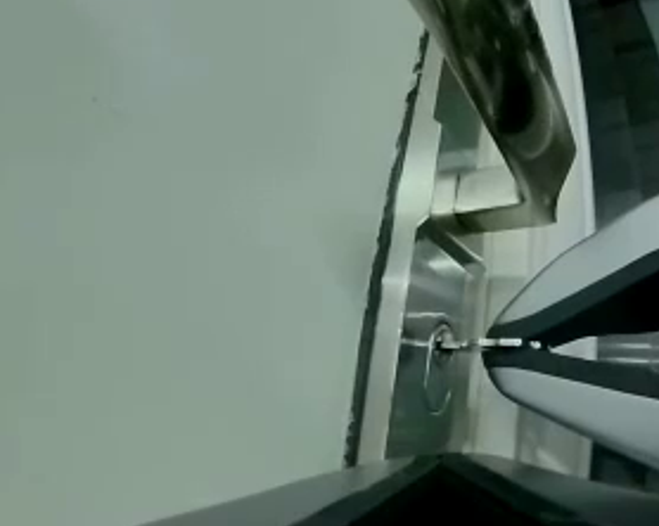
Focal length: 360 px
(1) Report the depth value at the point at (x=496, y=69). Round it. Don't use digits.
Solution: Three inches
(2) Report the depth value at the point at (x=437, y=176). Round it. Don't use digits.
Solution: Six inches
(3) Report the depth value at the point at (x=434, y=231). Round it. Don't use digits.
Solution: Five inches
(4) Report the depth value at the point at (x=252, y=17). Round it. Don't use digits.
Solution: Four inches
(5) Report the depth value at the point at (x=231, y=107). Round it. Don't use digits.
Solution: Four inches
(6) Report the depth value at the point at (x=496, y=242). Round it. Don't use digits.
Solution: Seven inches
